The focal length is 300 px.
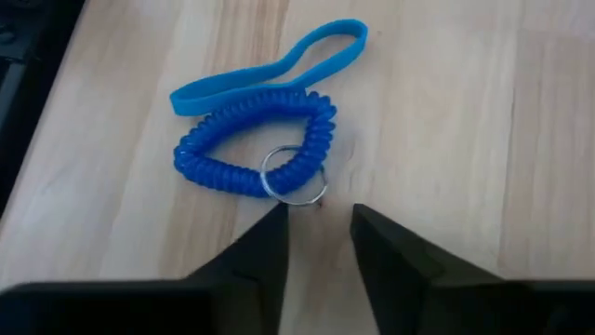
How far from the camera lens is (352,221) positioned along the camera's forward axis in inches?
4.07

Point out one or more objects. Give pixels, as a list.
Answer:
- flat light-blue rubber band (270, 69)
- small metal key ring (293, 174)

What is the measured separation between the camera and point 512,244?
98mm

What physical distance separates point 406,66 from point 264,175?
6.3 centimetres

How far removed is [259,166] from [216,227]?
25 millimetres

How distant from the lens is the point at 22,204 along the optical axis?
105 mm

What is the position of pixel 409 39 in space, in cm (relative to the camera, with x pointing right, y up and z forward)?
(4.1, 4.6, 11.0)

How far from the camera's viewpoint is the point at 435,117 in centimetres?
10.6

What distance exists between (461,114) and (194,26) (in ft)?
0.335

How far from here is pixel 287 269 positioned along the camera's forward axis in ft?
0.314

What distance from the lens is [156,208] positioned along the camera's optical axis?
10.1 centimetres

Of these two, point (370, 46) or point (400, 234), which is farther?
point (370, 46)

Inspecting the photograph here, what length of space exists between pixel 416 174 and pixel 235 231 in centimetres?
6.2

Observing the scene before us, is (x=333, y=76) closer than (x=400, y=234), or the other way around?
(x=400, y=234)

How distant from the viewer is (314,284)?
95mm

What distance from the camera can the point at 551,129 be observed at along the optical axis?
0.340 feet

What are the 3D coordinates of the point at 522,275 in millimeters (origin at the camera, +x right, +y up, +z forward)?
(73, -36, 97)
